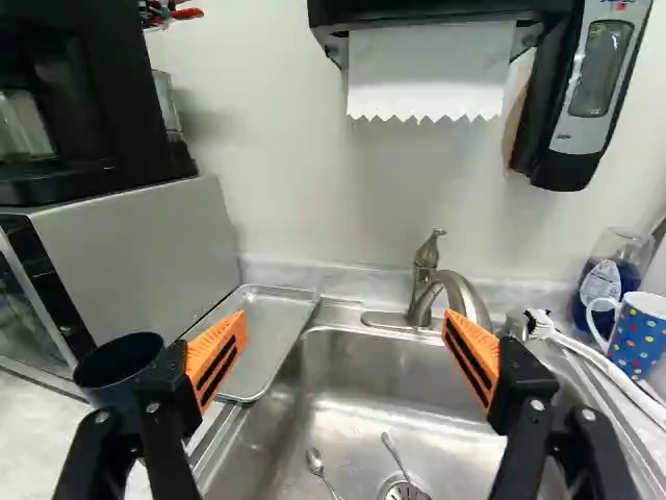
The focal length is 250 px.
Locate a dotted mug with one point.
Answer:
[637,338]

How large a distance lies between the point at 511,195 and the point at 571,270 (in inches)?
8.95

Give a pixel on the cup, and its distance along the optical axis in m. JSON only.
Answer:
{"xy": [120, 369], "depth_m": 0.315}

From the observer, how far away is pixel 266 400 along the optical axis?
42.1 cm

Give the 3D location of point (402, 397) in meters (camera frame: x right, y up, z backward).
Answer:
(0.139, -0.313, -0.574)

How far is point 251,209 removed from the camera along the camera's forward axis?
2.163 ft

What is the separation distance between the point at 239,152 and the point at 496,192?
59.1 centimetres

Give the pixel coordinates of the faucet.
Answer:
[427, 275]

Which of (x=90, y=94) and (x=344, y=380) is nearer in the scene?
(x=90, y=94)

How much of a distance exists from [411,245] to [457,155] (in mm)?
215

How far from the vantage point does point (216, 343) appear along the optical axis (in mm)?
140

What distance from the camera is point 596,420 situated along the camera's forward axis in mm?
95

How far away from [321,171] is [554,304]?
2.015ft

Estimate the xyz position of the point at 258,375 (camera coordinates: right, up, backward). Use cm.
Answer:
(-14.9, -20.2, -44.4)

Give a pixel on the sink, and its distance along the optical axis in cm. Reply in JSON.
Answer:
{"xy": [385, 380], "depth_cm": 57.3}

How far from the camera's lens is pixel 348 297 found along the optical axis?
2.183 ft

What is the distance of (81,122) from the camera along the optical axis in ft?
1.17

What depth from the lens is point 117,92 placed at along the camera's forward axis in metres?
0.37

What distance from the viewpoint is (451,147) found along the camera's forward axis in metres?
0.50

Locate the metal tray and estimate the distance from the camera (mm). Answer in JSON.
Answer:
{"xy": [273, 318], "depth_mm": 598}

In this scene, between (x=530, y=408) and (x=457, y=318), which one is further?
(x=457, y=318)

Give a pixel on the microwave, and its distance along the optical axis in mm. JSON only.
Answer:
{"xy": [136, 255], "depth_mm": 403}

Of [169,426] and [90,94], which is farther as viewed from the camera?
[90,94]
